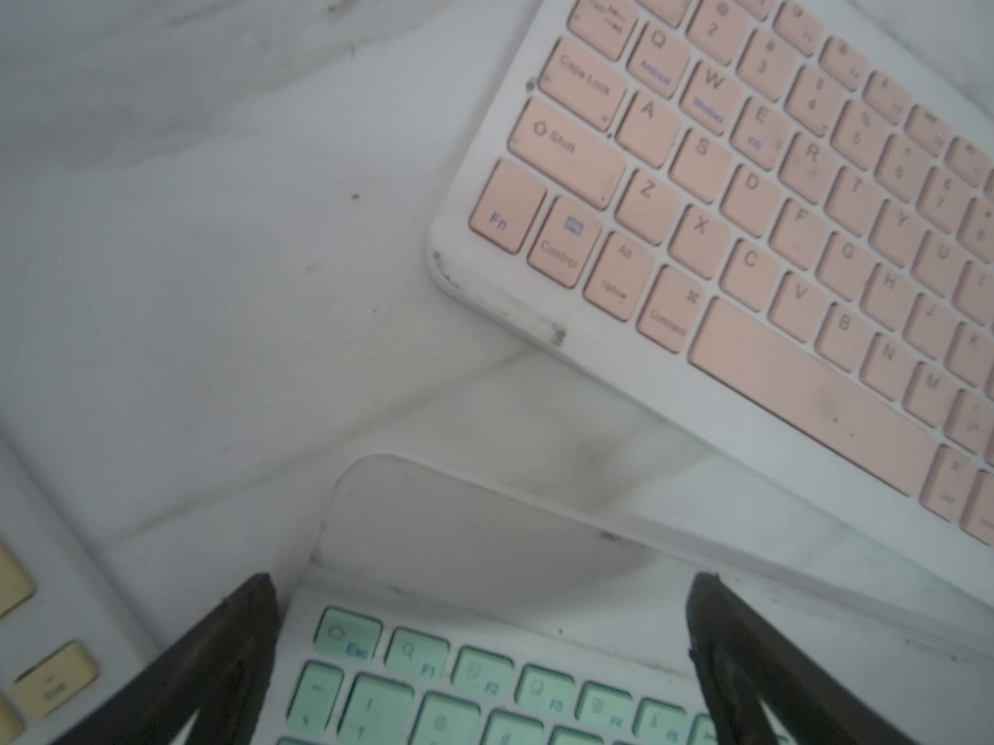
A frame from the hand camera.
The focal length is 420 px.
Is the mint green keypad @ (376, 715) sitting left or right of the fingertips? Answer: Left.
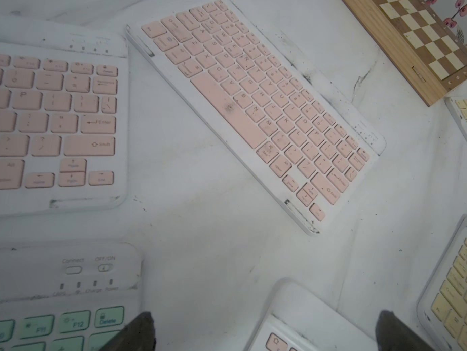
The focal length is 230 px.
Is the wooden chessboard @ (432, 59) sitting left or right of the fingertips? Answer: Right.
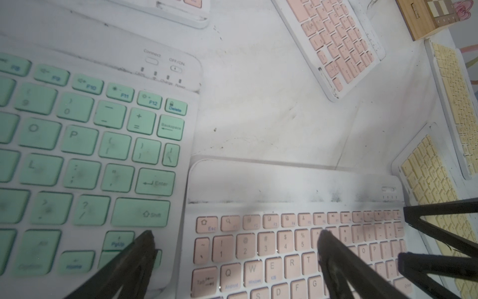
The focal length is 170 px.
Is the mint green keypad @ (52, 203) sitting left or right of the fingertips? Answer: Left.
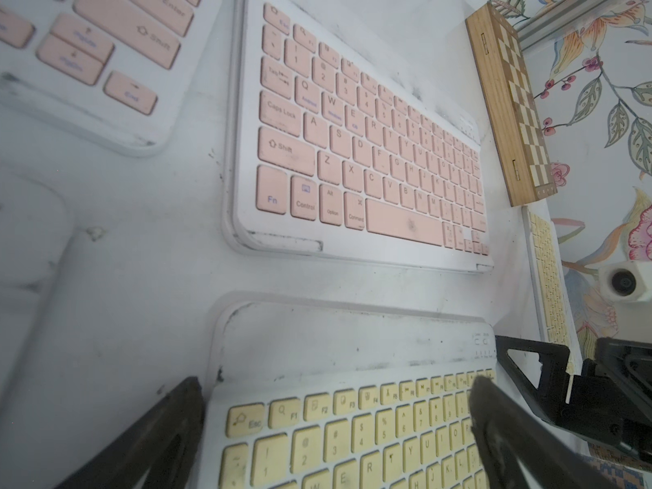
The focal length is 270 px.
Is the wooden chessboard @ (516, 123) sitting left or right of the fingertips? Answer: Right.
